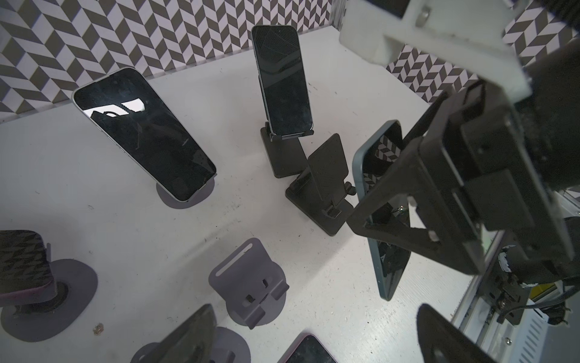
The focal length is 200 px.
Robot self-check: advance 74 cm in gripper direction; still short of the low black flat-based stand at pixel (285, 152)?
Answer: no
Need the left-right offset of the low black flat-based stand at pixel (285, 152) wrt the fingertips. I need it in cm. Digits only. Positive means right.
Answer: -4.4
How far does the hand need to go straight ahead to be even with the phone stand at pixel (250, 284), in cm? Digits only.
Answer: 9.8
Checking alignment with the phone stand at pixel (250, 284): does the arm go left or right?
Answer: left
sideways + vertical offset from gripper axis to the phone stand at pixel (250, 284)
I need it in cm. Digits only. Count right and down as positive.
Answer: -6.4, 9.9
